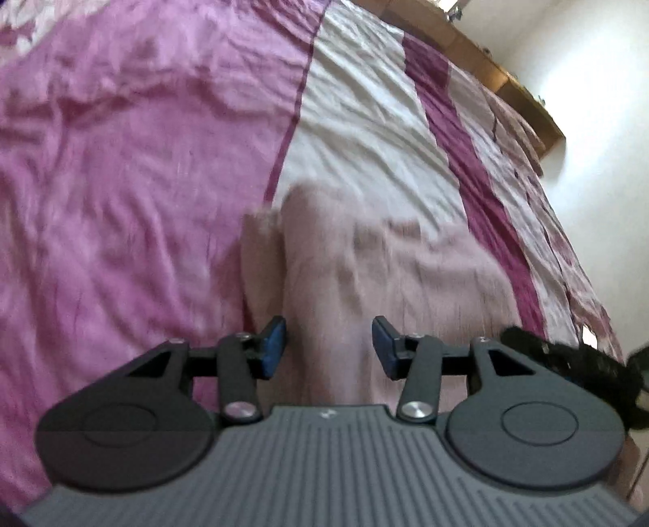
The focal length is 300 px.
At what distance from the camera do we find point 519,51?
2.10 m

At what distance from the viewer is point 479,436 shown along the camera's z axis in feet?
0.15

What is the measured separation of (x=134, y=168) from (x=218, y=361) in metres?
0.19

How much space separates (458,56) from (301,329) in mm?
2619

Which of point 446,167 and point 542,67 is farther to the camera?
point 542,67

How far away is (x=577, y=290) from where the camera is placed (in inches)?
22.28

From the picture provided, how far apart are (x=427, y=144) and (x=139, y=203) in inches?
18.29

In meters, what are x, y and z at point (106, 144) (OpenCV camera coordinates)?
(-0.184, -0.087, 0.189)

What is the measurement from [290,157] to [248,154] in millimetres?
46

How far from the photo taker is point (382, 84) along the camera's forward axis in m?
0.58

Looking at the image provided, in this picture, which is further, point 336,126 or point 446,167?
point 446,167

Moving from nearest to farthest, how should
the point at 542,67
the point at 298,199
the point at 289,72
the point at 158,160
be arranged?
the point at 298,199, the point at 158,160, the point at 289,72, the point at 542,67

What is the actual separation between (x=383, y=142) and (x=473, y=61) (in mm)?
2316

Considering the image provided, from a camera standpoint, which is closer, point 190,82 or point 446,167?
point 190,82

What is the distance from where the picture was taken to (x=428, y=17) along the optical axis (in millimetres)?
1707

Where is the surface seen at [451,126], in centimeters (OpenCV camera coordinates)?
(30.2, -30.4, 66.2)

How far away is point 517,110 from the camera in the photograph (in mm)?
1842

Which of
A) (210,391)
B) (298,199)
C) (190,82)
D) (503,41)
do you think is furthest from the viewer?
(503,41)

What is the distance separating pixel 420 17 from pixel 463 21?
0.68 metres

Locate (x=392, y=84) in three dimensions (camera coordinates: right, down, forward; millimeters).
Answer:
(144, -374, 601)

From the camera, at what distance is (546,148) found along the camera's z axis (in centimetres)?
180.7

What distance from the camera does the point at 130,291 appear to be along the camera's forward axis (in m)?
0.15

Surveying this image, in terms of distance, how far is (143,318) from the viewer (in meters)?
0.15
